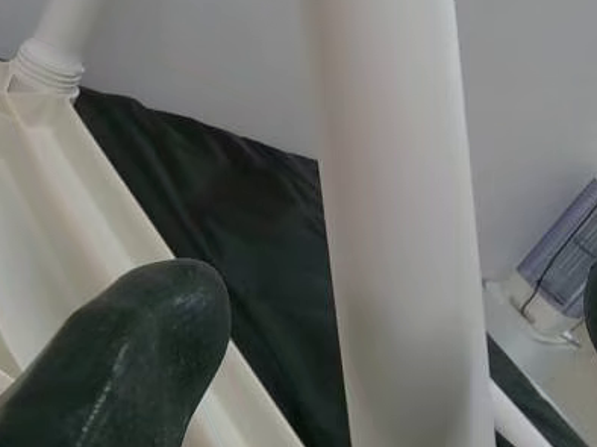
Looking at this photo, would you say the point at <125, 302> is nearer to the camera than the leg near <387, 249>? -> yes
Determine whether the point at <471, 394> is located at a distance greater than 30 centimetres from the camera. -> no
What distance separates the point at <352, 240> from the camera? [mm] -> roughly 133 millimetres
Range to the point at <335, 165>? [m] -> roughly 0.138 metres
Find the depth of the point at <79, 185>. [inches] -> roughly 18.1 inches
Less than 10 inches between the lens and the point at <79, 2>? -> no
